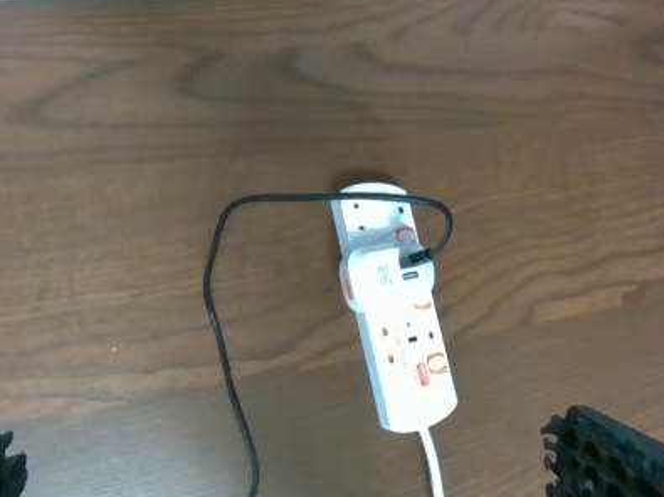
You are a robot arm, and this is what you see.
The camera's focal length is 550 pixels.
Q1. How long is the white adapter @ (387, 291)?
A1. About 7.6 inches, I think.

